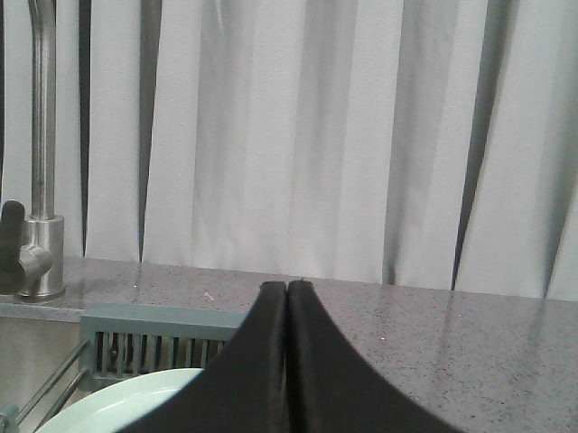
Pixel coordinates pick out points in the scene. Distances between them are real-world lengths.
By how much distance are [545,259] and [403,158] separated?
10.32 inches

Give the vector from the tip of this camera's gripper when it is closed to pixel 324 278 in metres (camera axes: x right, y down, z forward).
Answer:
(0.055, 0.084, 0.544)

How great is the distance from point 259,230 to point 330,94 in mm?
217

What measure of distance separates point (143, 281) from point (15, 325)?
0.476 ft

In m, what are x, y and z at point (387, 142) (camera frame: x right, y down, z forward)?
(0.140, -0.083, 0.629)

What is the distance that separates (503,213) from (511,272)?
92 millimetres

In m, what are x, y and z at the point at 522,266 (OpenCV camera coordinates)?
(0.345, 0.096, 0.666)

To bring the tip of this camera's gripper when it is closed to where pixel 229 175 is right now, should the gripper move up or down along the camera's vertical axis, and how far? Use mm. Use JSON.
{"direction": "up", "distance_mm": 67}

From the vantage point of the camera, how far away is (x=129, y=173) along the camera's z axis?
629 millimetres

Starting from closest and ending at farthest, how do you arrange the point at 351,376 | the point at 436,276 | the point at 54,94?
the point at 351,376
the point at 54,94
the point at 436,276

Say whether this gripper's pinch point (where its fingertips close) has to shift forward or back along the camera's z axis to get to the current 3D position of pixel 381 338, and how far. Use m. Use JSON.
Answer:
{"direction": "forward", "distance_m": 0.375}

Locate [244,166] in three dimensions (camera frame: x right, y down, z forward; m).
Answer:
(-0.061, -0.050, 0.637)

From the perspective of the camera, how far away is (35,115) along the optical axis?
0.49 meters

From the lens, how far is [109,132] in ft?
2.04

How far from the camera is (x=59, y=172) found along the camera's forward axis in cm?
62.6

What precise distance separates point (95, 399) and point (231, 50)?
448 mm

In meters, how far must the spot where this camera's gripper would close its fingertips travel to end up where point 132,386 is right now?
0.39

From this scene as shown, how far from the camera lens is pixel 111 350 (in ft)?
1.59

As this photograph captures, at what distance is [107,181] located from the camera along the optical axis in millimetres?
630

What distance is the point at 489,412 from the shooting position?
1.246 ft

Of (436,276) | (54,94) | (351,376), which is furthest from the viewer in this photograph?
(436,276)

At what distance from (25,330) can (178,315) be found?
0.527 ft

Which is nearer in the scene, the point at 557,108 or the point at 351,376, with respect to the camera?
the point at 351,376

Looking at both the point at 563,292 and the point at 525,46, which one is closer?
the point at 525,46

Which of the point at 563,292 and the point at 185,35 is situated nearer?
the point at 185,35

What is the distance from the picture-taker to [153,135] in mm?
623

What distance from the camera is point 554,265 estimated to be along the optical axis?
66.7cm
